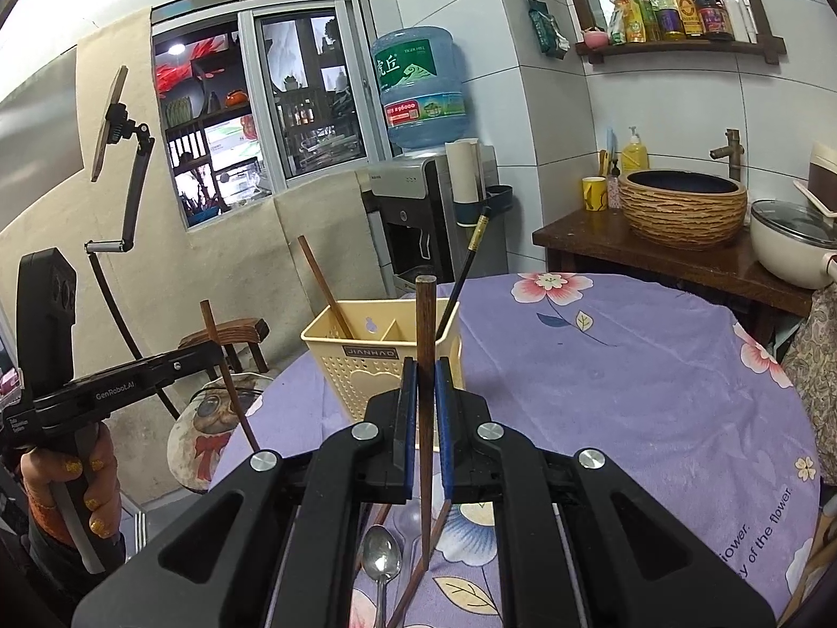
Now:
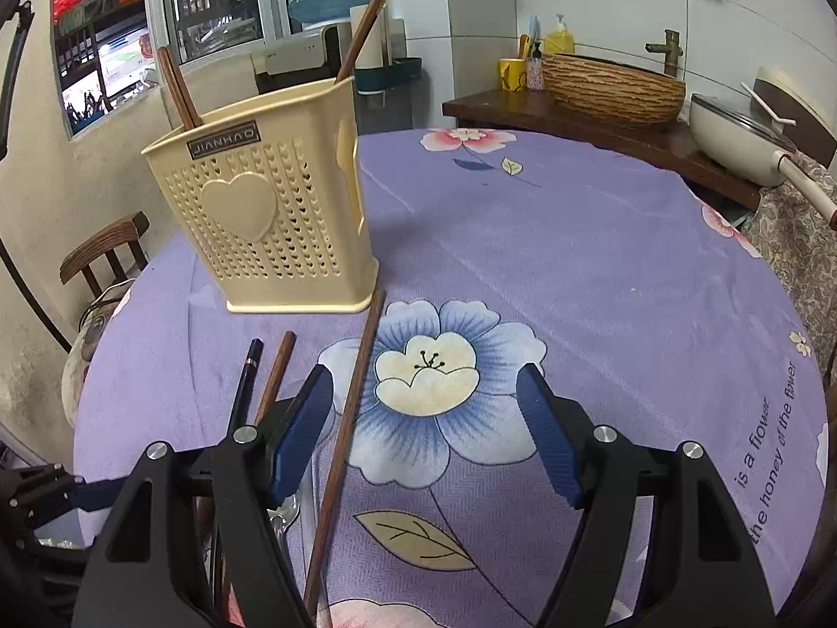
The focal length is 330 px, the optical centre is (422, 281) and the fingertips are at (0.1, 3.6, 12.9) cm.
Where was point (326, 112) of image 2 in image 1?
[443, 346]
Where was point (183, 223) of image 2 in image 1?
[332, 385]
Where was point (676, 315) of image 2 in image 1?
[679, 464]
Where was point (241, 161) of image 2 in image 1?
[383, 365]
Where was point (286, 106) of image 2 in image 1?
[417, 346]
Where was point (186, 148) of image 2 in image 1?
[342, 348]
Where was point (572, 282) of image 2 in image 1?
[606, 436]
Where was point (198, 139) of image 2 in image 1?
[352, 346]
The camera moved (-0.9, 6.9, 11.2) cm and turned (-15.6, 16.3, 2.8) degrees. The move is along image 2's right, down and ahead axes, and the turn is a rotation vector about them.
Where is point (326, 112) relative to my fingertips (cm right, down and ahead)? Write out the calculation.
Match in image 1: (443, 346)
Lens distortion: too large to triangulate
Depth ≈ 14.5 cm
Right of the camera ≈ -4.8 cm
Down from the camera ≈ -8.5 cm
From the fingertips = (right, down, depth) - fingertips = (-4.8, -8.5, 14.5) - (0.1, 3.6, 12.9) = (-4.9, -12.1, 1.6) cm
If I closed now, would that point be between the fingertips? no
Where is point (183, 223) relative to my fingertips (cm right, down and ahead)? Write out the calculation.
Match in image 1: (332, 385)
Lens distortion: too large to triangulate
Depth ≈ 18.7 cm
Right of the camera ≈ -17.0 cm
Down from the camera ≈ -4.1 cm
From the fingertips = (right, down, depth) - fingertips = (-17.0, -4.1, 18.7) - (0.1, 3.6, 12.9) = (-17.1, -7.7, 5.8) cm
If I closed now, would that point be between the fingertips? no
